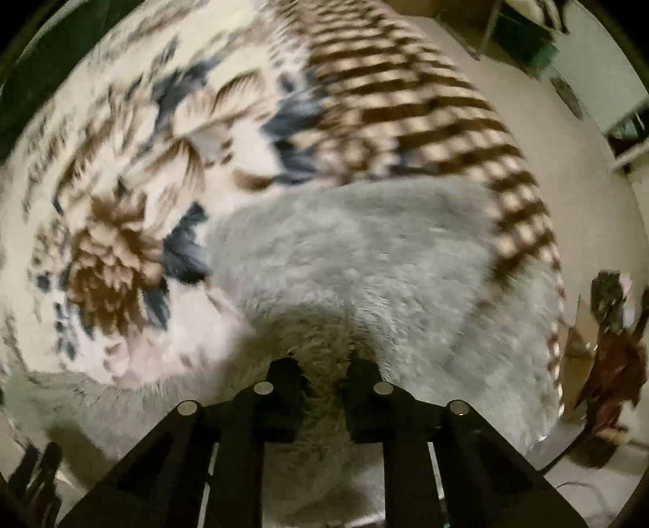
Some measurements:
viewer distance to the spot at x=192, y=313 ... 14.8 cm
the pants at pixel x=365, y=264 depth estimate ... 14.2 cm
the spot at x=509, y=236 to the pants at pixel x=365, y=264 straight line ... 10.7 cm
estimated depth of the spot at x=241, y=317 ... 14.5 cm
3D dist the spot at x=365, y=103 to the spot at x=192, y=313 ... 18.9 cm
distance camera to the spot at x=376, y=75 ... 15.2 cm
est. distance the spot at x=241, y=317 to the spot at x=415, y=76 ... 22.9 cm
